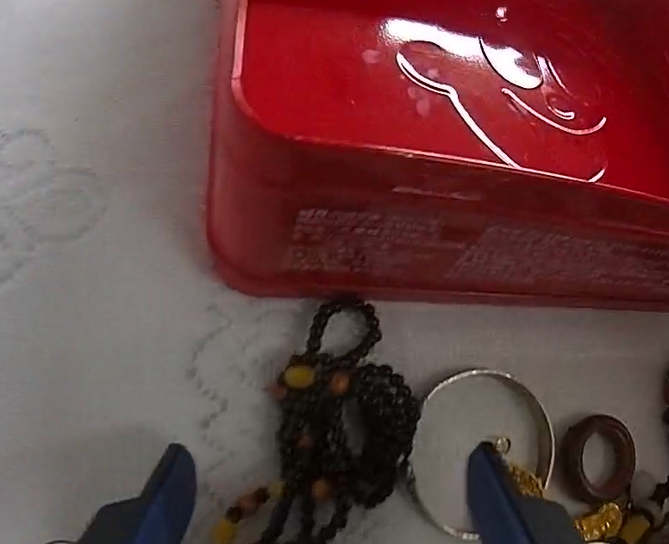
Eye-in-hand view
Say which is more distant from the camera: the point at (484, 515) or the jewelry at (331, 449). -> The jewelry at (331, 449) is more distant.
